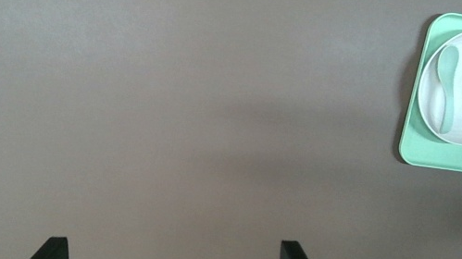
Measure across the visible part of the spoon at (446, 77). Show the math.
Actual size ≈ 15.2 cm
Opposite edges: (441, 133), (449, 46)
Size in pixels = √((449 - 441)² + (133 - 46)²) = 87 px
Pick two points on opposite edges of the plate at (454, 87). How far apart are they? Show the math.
Actual size ≈ 18.5 cm
Opposite edges: (454, 37), (454, 143)
Size in pixels = 143 - 37 = 106 px
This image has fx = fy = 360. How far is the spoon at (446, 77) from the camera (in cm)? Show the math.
Depth = focal length × actual size / size in pixels = 360 × 15.2 / 87 = 62.9 cm
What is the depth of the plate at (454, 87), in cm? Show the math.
Depth = focal length × actual size / size in pixels = 360 × 18.5 / 106 = 62.8 cm
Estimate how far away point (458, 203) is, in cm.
66.5
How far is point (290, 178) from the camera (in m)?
0.64
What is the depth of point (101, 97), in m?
0.60
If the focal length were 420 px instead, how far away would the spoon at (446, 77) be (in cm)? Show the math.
Depth = focal length × actual size / size in pixels = 420 × 15.2 / 87 = 73.4 cm
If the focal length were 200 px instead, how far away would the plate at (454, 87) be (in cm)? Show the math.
Depth = focal length × actual size / size in pixels = 200 × 18.5 / 106 = 34.9 cm
